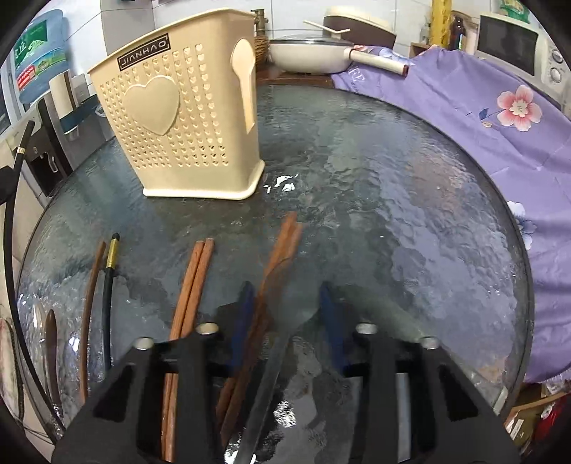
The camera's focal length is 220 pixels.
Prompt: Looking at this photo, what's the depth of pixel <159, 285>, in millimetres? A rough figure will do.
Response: 140 mm

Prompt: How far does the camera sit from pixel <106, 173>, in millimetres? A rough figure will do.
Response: 262 mm

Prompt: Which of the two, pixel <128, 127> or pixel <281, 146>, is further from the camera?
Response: pixel <281, 146>

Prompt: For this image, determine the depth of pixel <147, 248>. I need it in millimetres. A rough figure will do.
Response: 162 mm

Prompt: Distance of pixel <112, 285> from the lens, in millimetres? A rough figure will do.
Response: 137 mm

